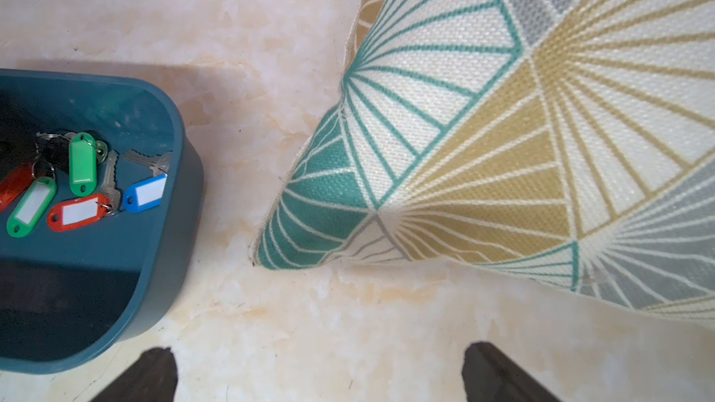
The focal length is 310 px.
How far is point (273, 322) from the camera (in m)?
0.219
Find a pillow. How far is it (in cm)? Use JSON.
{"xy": [537, 136], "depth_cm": 11.3}
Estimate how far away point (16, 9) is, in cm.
32.5
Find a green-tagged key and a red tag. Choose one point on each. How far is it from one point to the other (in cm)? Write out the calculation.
Green-tagged key: pixel (36, 200), depth ≈ 25.0 cm
Red tag: pixel (73, 213), depth ≈ 24.5 cm
Offset across the image ≈ 3.5 cm
Depth offset = 25.0 - 24.5 = 0.5 cm
Straight-line distance = sqrt(offset across the image^2 + depth offset^2) = sqrt(3.5^2 + 0.5^2) = 3.5 cm
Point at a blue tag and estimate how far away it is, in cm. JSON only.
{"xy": [141, 198], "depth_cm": 24.6}
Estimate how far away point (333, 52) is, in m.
0.288
